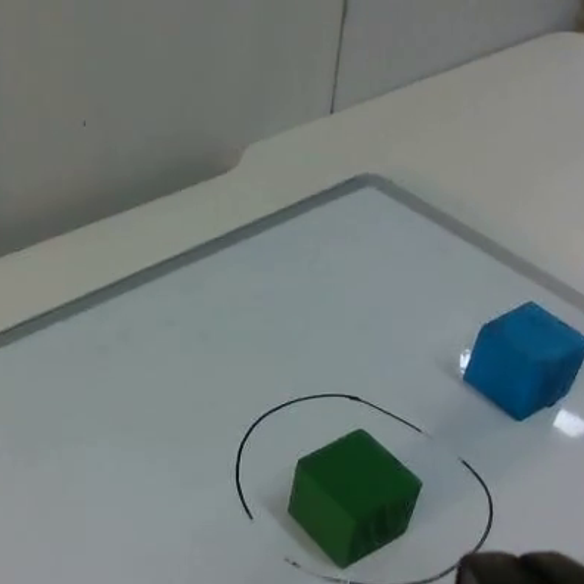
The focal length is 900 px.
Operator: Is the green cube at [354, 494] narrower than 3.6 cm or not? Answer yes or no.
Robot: No
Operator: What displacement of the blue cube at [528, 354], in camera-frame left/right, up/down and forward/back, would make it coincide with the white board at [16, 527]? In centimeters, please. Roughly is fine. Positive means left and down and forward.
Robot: 32, 10, -3
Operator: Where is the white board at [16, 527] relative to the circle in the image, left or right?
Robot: left
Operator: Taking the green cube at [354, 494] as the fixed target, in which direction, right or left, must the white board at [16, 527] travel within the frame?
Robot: right
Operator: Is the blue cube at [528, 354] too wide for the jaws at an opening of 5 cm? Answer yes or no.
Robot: Yes
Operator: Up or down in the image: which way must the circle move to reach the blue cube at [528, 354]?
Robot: up
